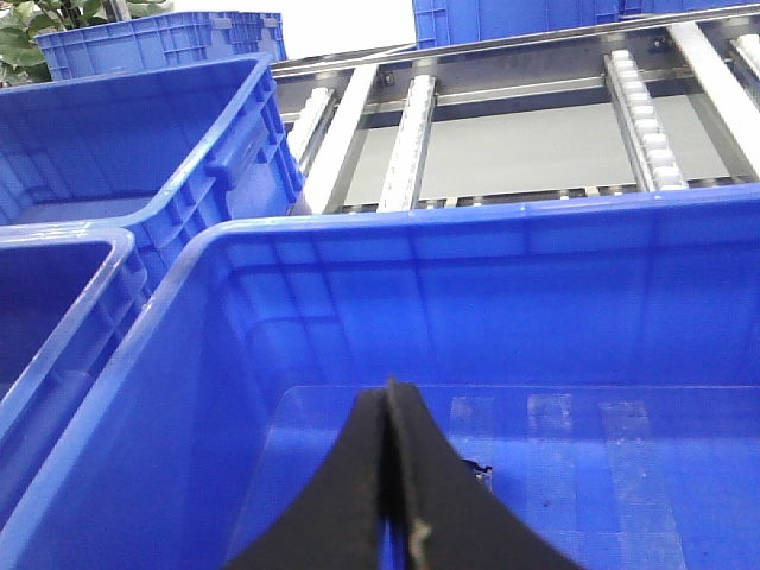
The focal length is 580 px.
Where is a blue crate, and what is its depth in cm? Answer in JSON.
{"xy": [170, 40], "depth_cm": 143.7}
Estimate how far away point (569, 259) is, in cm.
34.8
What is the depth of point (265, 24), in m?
1.749
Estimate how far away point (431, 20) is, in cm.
121.9
